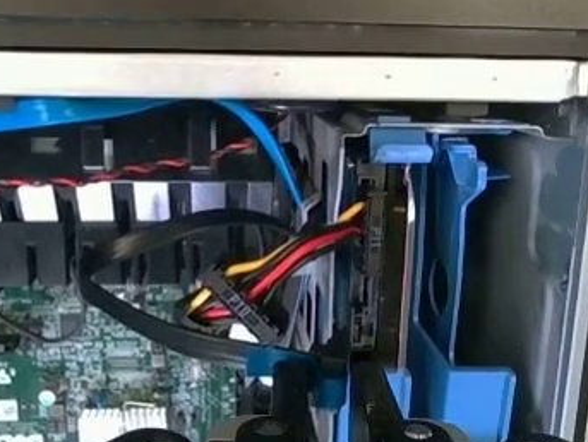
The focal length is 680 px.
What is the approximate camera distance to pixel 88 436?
34.4cm

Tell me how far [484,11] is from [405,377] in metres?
0.109

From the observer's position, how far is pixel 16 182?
0.772 feet

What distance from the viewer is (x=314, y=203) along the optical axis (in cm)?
22.7

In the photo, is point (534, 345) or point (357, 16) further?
point (534, 345)

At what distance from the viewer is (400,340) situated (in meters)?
0.211

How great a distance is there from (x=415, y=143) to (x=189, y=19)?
70 mm

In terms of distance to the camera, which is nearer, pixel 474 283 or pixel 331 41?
pixel 331 41

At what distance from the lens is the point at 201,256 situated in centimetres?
26.0

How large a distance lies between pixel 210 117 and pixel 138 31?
7.1 cm

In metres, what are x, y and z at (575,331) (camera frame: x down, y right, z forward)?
(0.032, 0.082, 0.199)

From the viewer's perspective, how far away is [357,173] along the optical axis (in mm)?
197

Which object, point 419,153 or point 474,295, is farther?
point 474,295

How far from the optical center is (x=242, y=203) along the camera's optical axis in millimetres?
251

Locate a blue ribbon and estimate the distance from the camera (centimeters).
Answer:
(74, 119), 17.3 centimeters

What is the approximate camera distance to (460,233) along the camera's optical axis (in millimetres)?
225

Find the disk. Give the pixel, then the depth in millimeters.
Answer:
(372, 276), 204 millimeters

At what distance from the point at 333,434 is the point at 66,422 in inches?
7.63

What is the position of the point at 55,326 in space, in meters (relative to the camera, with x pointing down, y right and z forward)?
(0.053, -0.120, 0.339)
